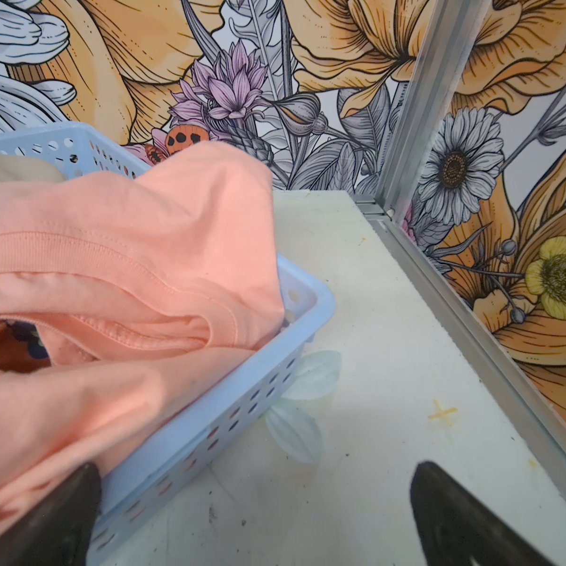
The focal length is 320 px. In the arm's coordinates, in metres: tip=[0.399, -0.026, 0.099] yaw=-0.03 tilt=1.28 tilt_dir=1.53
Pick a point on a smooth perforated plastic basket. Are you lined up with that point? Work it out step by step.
Smooth perforated plastic basket: at (178, 451)
Spot straight below the gripper: (245, 552)
Gap right in the image ~ -0.025 m
Gap up in the image ~ 0.013 m
Image right, in the arm's axes = (cos(yaw), sin(yaw)) = (cos(-0.03), sin(-0.03)) = (1.000, -0.030)
Image up, in the arm's axes = (-sin(yaw), cos(yaw)) = (0.030, 1.000)
Move = gap right * image right + gap up * image up = -0.025 * (1.000, -0.030) + 0.013 * (0.030, 1.000) = (-0.025, 0.014) m
New position = tip + move = (0.399, -0.026) + (-0.025, 0.014) = (0.374, -0.012) m
Distance to move = sqrt((-0.025)**2 + 0.014**2) = 0.029 m
Lined up (within 0.02 m)? 0.029 >= 0.02, so no
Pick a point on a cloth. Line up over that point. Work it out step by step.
Cloth: at (138, 270)
Spot straight below the gripper: (245, 552)
Gap right in the image ~ -0.058 m
Gap up in the image ~ 0.090 m
Image right, in the arm's axes = (cos(yaw), sin(yaw)) = (cos(-0.03), sin(-0.03)) = (1.000, -0.030)
Image up, in the arm's axes = (-sin(yaw), cos(yaw)) = (0.030, 1.000)
Move = gap right * image right + gap up * image up = -0.058 * (1.000, -0.030) + 0.090 * (0.030, 1.000) = (-0.055, 0.092) m
New position = tip + move = (0.399, -0.026) + (-0.055, 0.092) = (0.344, 0.066) m
Distance to move = sqrt((-0.055)**2 + 0.092**2) = 0.107 m
Already lined up (within 0.02 m)? 0.107 >= 0.02, so no
